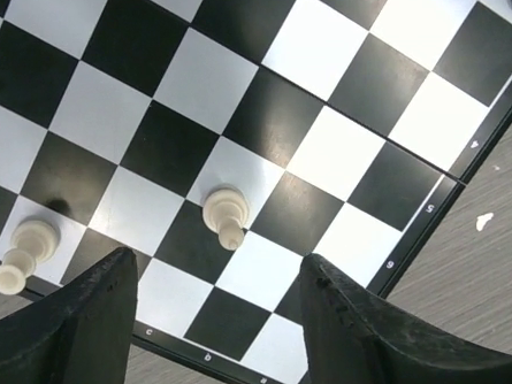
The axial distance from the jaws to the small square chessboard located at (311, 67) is 86 millimeters.
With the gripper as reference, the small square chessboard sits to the right.
